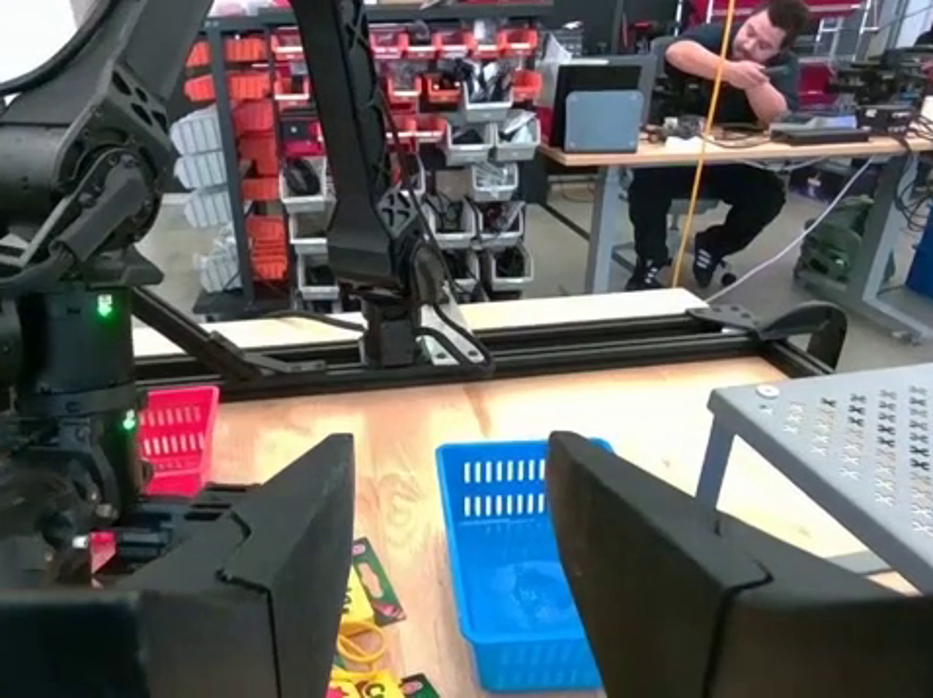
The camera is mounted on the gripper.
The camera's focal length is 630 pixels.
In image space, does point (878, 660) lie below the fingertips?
Yes.
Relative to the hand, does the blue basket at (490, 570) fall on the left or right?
From what I can see, right.
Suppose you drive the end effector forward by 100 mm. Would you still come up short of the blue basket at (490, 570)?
Yes.
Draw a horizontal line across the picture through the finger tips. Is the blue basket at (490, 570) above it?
No.
